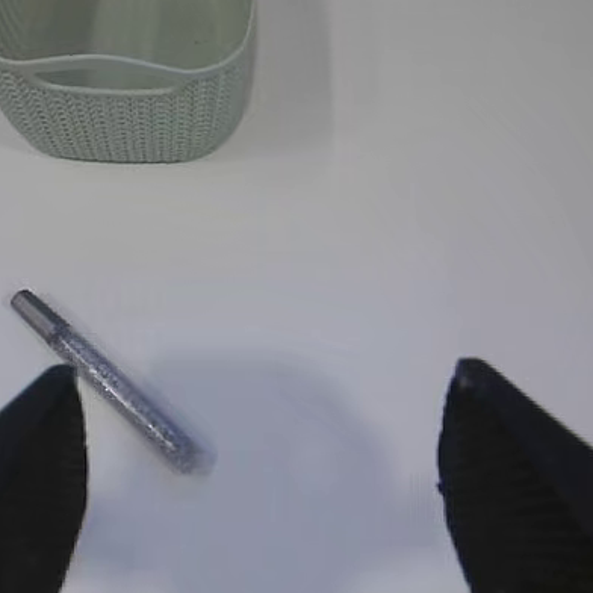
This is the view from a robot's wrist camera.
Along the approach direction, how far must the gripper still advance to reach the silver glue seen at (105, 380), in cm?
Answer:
around 20.3 cm
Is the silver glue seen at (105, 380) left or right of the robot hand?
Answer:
left
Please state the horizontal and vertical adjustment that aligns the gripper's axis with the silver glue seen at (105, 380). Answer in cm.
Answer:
7.2 cm left and 14.5 cm down
